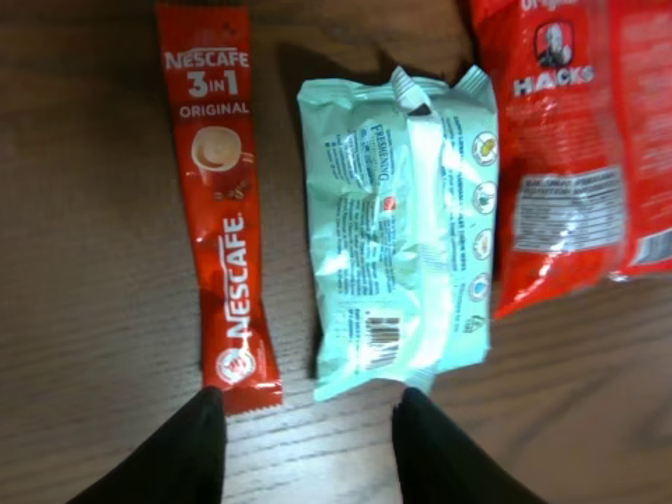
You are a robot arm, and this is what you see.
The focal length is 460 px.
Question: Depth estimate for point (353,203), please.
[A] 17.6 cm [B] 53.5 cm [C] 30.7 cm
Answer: A

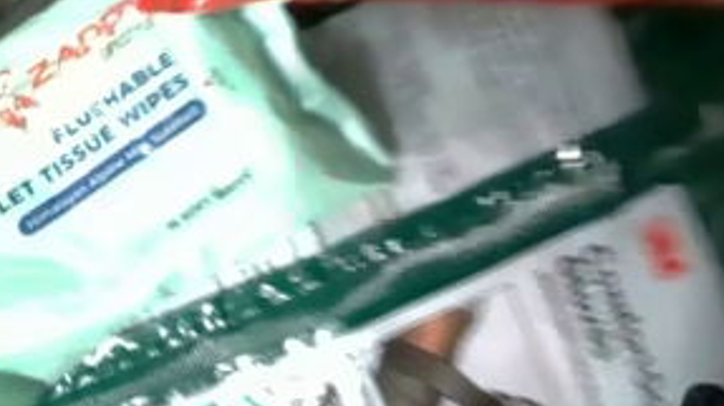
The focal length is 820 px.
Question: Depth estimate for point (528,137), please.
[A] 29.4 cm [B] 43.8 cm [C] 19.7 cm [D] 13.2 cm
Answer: C

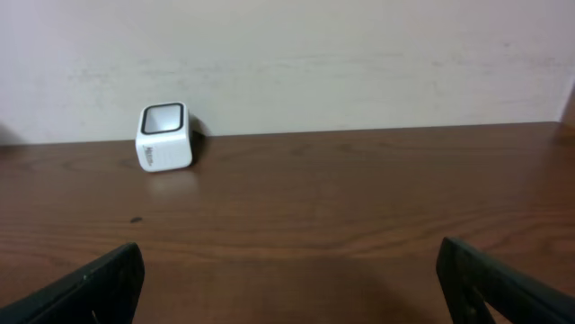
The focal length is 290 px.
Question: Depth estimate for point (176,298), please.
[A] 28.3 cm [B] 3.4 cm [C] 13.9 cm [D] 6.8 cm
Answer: A

